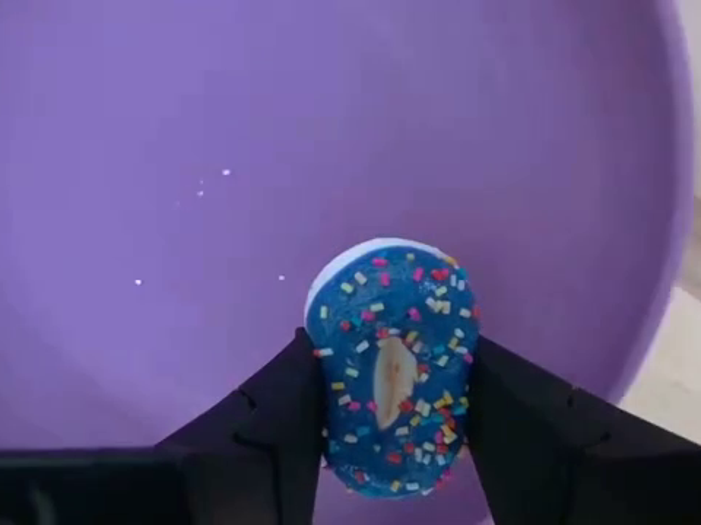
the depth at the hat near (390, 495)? I can't see the hat here.
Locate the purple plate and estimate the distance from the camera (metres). (95, 219), 0.124 m
